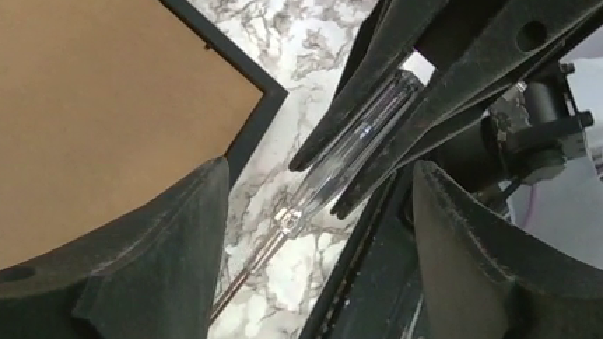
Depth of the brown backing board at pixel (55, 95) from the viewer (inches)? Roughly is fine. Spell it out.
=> Twelve inches
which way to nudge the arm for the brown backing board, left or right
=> Left
